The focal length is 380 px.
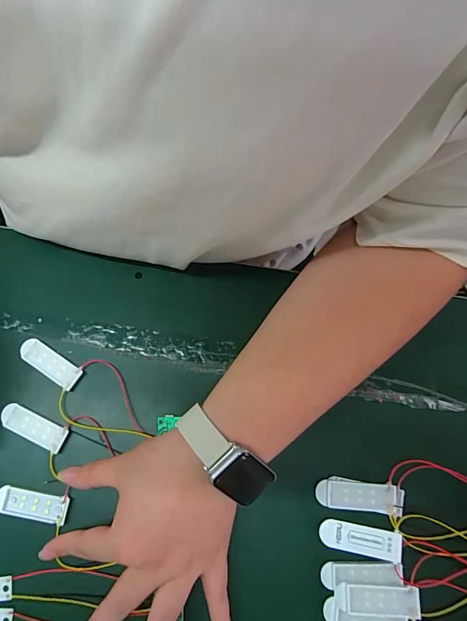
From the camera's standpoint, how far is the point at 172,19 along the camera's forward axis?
15.4 cm

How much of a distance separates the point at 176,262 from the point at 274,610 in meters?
0.276

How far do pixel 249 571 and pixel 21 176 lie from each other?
336 millimetres

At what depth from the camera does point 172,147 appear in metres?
0.197

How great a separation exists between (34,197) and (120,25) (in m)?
0.161

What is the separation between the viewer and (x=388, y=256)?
0.881ft

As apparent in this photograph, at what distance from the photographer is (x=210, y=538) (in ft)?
0.789

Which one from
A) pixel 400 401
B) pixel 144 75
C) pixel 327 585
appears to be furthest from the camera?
pixel 400 401

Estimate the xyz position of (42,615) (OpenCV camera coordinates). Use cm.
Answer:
(-14.0, 22.5, 24.8)

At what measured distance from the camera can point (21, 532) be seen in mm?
265

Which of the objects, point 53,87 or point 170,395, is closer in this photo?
point 53,87

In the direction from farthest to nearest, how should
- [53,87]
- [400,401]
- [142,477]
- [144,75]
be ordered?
[400,401]
[142,477]
[53,87]
[144,75]

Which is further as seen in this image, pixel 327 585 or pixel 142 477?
pixel 327 585

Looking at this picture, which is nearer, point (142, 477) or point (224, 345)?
point (142, 477)

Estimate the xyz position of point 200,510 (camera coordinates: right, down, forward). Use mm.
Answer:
(-22, 129, 231)

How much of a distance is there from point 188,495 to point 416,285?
0.207 metres

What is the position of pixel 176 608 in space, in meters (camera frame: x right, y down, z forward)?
(-0.039, 0.202, 0.235)

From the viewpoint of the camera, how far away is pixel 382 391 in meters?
0.319

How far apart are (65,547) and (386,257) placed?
306 millimetres

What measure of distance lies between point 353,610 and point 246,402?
18.0 cm

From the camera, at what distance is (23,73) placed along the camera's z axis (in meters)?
0.200

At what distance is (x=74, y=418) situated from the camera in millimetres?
295

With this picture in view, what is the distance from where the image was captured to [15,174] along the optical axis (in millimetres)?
277
